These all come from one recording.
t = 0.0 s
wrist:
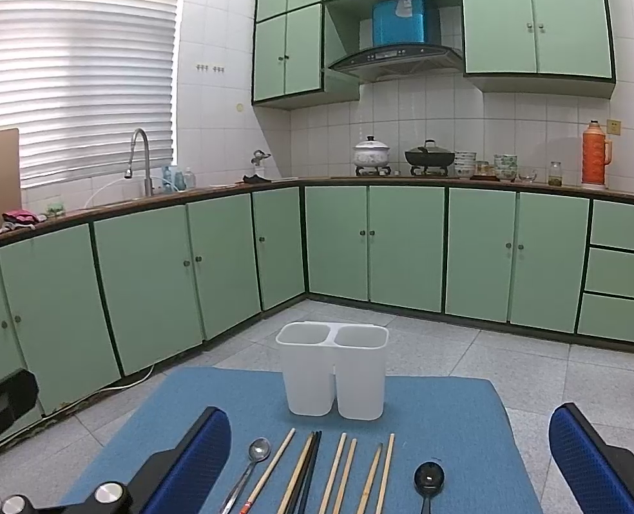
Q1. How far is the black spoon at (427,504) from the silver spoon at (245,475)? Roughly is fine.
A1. Roughly 0.2 m in a straight line.

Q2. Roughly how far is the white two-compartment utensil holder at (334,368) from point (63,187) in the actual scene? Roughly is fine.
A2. Estimated: 1.9 m.

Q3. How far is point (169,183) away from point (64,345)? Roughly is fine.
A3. roughly 1.2 m

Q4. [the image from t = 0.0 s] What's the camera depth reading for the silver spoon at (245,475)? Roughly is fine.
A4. The silver spoon at (245,475) sits about 0.4 m away.

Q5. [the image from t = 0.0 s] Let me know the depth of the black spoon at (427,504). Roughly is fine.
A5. Roughly 0.4 m from the viewpoint.

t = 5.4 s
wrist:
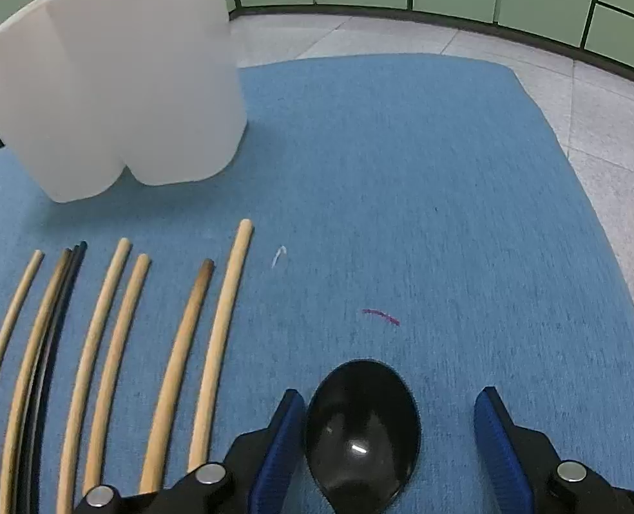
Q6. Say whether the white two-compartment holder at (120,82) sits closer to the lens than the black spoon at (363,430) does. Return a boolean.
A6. false

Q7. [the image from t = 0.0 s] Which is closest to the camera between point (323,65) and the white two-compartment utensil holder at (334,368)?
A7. Pretty sure it's the white two-compartment utensil holder at (334,368).

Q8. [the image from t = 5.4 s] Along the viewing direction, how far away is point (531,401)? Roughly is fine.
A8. It's about 0.1 m away.

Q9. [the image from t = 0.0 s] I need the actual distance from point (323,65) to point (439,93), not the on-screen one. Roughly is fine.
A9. 0.8 m

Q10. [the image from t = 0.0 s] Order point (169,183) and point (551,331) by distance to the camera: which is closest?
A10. Point (551,331) sits closer.

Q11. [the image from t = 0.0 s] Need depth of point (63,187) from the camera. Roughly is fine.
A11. 1.7 m from the camera.

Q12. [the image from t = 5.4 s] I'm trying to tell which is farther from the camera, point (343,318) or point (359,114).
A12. Looks like point (359,114).

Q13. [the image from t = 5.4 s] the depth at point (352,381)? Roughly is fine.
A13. 0.1 m or so.

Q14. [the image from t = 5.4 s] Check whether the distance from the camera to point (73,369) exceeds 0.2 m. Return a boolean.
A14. false

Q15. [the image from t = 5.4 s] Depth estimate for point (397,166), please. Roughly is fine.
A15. I'd say 0.2 m.

